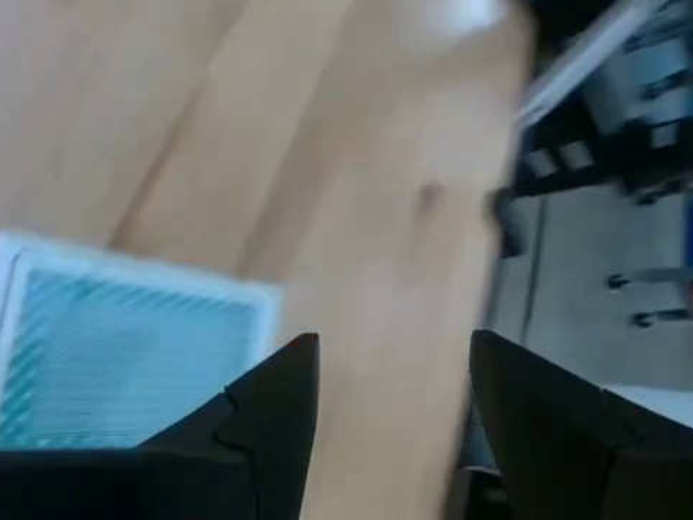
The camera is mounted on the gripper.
From the viewpoint of this photo, the box at (116, 347) is 13.6 centimeters away.
From the viewpoint of this photo, the spot at pixel (667, 353) is 359.9 centimeters away.
From the viewpoint of this photo, the spot at pixel (166, 291) is 14.9 centimeters away.
From the viewpoint of this photo, the spot at pixel (136, 122) is 16.4 centimeters away.
